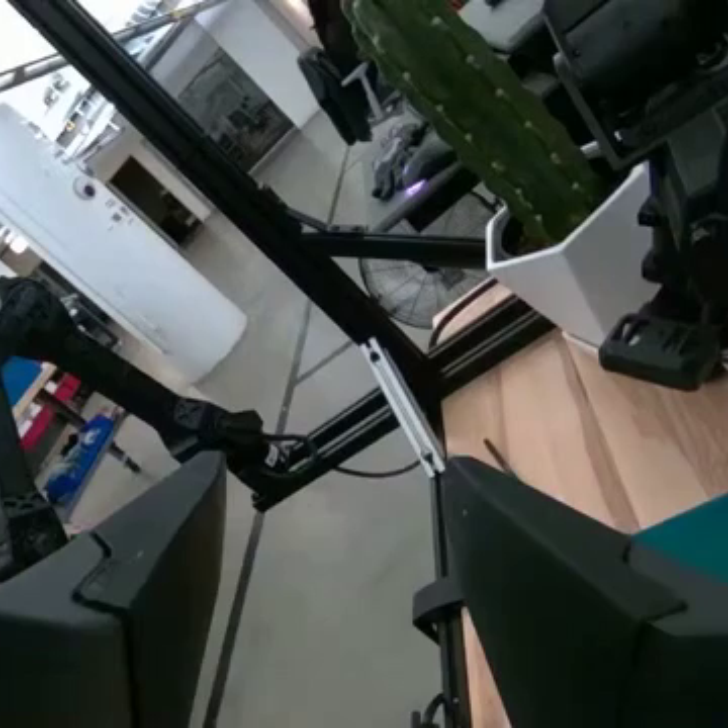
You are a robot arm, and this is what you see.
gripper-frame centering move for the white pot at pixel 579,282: Right by 21.3 centimeters and down by 5.4 centimeters.
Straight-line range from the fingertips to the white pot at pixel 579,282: 43.8 centimeters.
